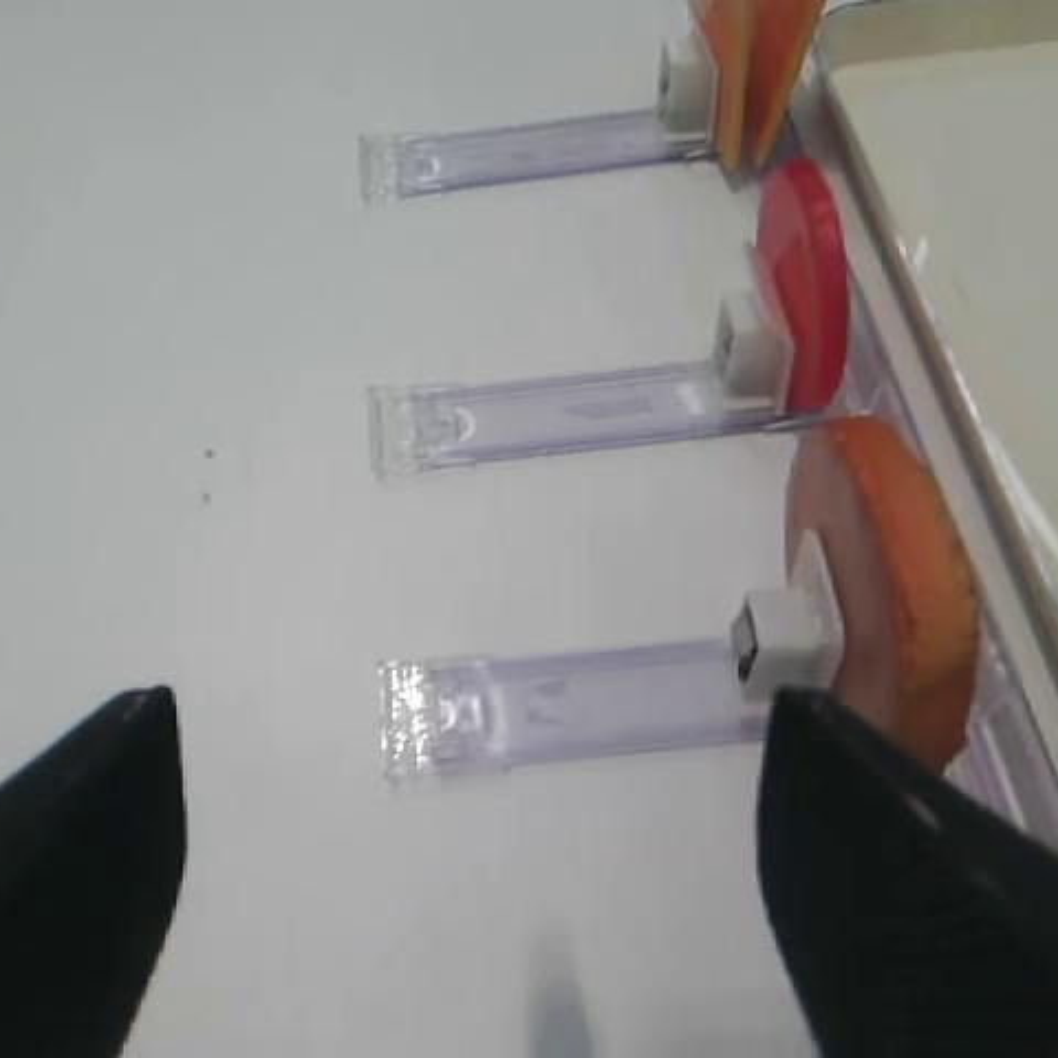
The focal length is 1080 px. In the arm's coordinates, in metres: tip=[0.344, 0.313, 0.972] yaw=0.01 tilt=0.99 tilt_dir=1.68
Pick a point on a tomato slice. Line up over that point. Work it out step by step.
Tomato slice: pixel (805, 283)
Where the gripper would land: (570, 1024)
Error right in the picture: about 0.089 m
Error up in the picture: about 0.195 m
Picture right, in the arm's axes = (cos(yaw), sin(yaw)) = (cos(0.01), sin(0.01)) = (1.000, 0.010)
Picture up, in the arm's axes = (-sin(yaw), cos(yaw)) = (-0.010, 1.000)
Move = error right * picture right + error up * picture up = 0.089 * (1.000, 0.010) + 0.195 * (-0.010, 1.000) = (0.087, 0.196) m
New position = tip + move = (0.344, 0.313) + (0.087, 0.196) = (0.431, 0.509) m
Distance to move = sqrt(0.087^2 + 0.196^2) = 0.214 m
Lined up to begin with (within 0.02 m)? 0.214 >= 0.02, so no
